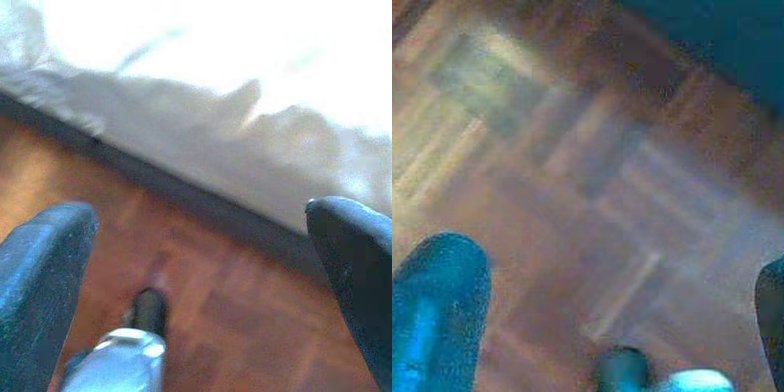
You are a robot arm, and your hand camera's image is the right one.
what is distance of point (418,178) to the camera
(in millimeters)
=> Roughly 683 mm.
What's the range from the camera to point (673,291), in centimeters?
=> I'd estimate 67.5 cm.
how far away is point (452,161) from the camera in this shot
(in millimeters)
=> Approximately 688 mm.
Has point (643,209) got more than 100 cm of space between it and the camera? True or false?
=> False
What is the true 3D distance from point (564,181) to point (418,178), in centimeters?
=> Close to 17.4 cm.
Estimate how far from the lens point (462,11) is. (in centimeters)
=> 71.5 cm or so.
